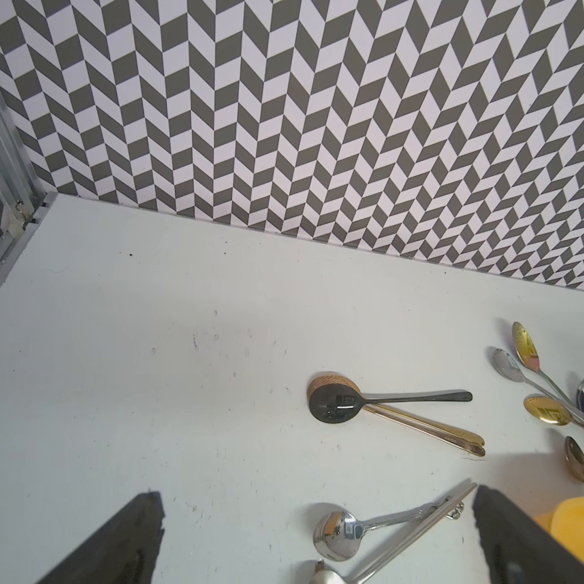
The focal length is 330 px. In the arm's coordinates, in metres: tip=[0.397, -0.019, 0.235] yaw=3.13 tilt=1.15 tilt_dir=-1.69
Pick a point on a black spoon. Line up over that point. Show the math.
Black spoon: pixel (337, 402)
Spot straight below the gripper: (230, 553)
Error right in the picture ≈ 0.097 m
Error up in the picture ≈ 0.124 m
Picture right, in the arm's axes = (cos(yaw), sin(yaw)) = (cos(3.13), sin(3.13)) = (-1.000, 0.012)
Picture up, in the arm's axes = (-sin(yaw), cos(yaw)) = (-0.012, -1.000)
Move = error right · picture right + error up · picture up = 0.097 · (-1.000, 0.012) + 0.124 · (-0.012, -1.000) = (-0.098, -0.123) m
New position = tip + move = (0.397, -0.019) + (-0.098, -0.123) = (0.299, -0.142) m
Distance to move = √((-0.098)² + (-0.123)²) = 0.157 m
Lined up before moving (within 0.02 m)? 0.157 ≥ 0.02, so no
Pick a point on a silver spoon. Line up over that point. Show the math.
Silver spoon: pixel (339, 532)
Spot straight below the gripper: (230, 553)
Error right in the picture ≈ 0.090 m
Error up in the picture ≈ 0.015 m
Picture right, in the arm's axes = (cos(yaw), sin(yaw)) = (cos(3.13), sin(3.13)) = (-1.000, 0.012)
Picture up, in the arm's axes = (-sin(yaw), cos(yaw)) = (-0.012, -1.000)
Move = error right · picture right + error up · picture up = 0.090 · (-1.000, 0.012) + 0.015 · (-0.012, -1.000) = (-0.090, -0.014) m
New position = tip + move = (0.397, -0.019) + (-0.090, -0.014) = (0.307, -0.033) m
Distance to move = √((-0.090)² + (-0.014)²) = 0.091 m
Lined up before moving (within 0.02 m)? 0.091 ≥ 0.02, so no
